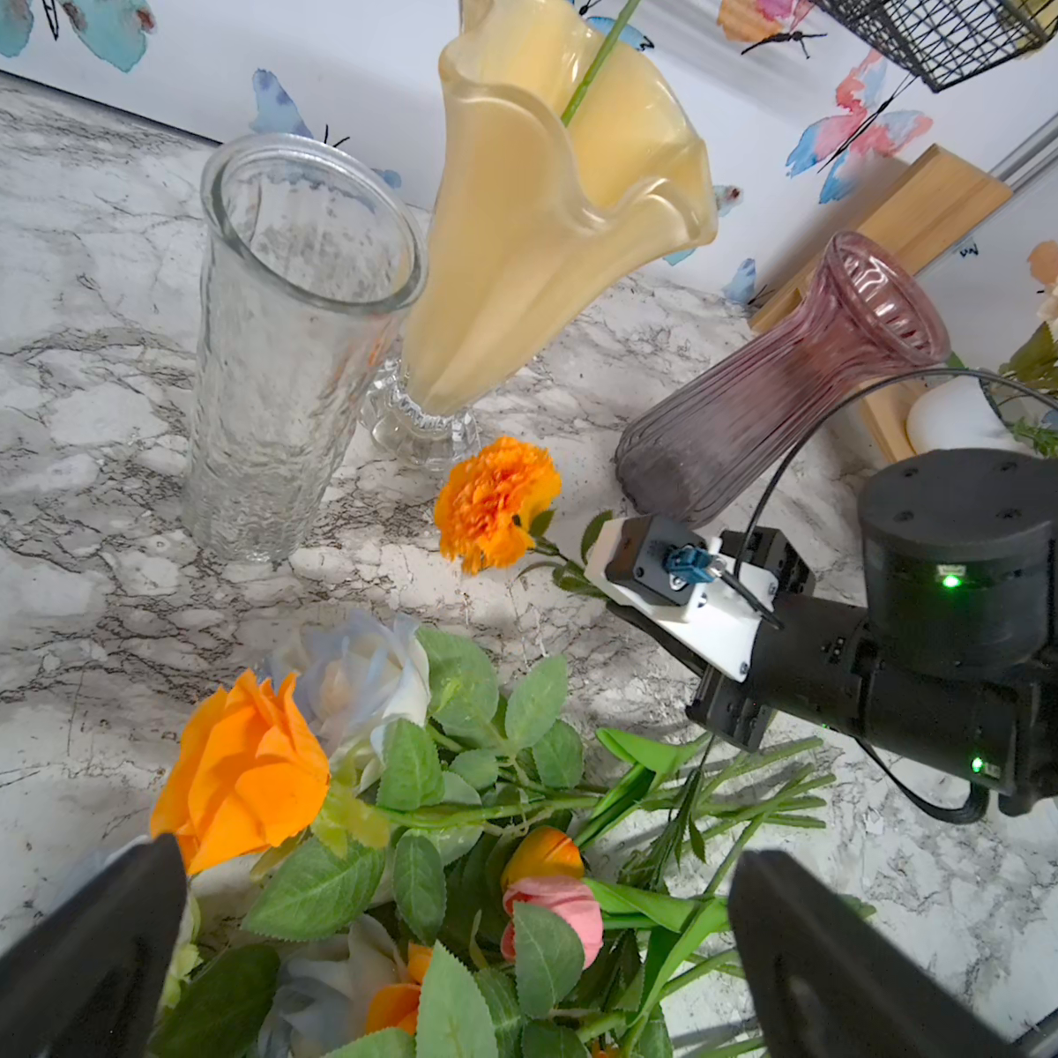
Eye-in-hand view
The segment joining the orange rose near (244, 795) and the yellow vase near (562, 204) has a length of 236 mm.
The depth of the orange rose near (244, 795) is 203 mm.
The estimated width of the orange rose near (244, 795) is 58 mm.
